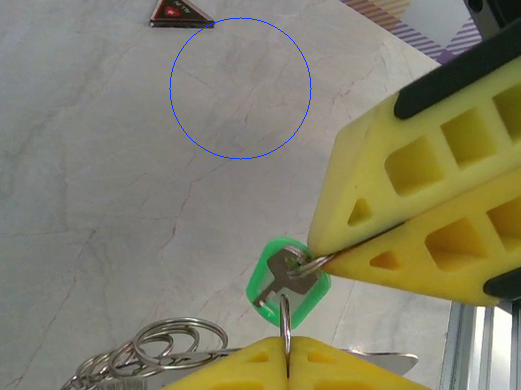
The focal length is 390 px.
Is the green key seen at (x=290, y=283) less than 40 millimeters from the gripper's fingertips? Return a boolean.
true
